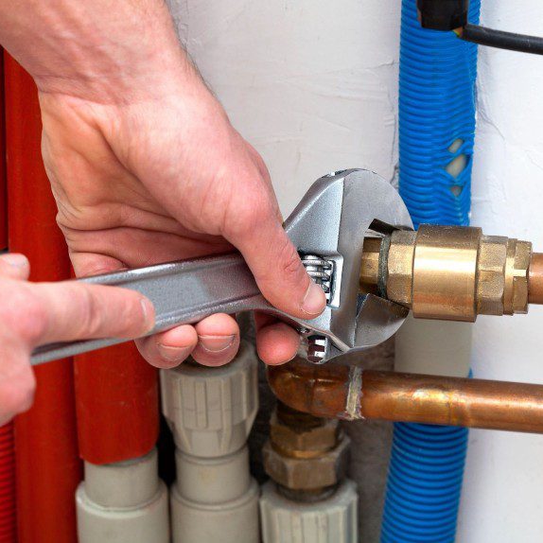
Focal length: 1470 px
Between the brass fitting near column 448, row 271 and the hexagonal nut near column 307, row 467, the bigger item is the brass fitting.
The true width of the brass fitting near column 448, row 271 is 1.5 in.
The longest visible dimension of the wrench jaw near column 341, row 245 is 3.1 in.
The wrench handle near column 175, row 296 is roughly 1.0 in across.
